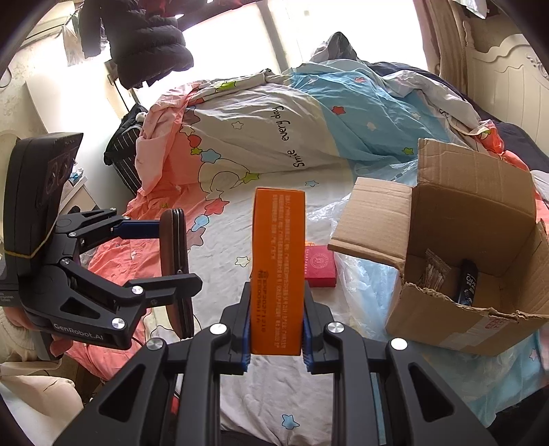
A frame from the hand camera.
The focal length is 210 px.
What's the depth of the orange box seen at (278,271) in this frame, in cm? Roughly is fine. Approx. 9 cm.
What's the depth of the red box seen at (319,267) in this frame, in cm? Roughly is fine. Approx. 34 cm.
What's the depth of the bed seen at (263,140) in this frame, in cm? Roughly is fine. Approx. 55 cm.
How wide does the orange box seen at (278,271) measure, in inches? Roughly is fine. Approx. 1 in.
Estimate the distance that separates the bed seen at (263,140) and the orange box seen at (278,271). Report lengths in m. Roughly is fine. Approx. 0.55 m.
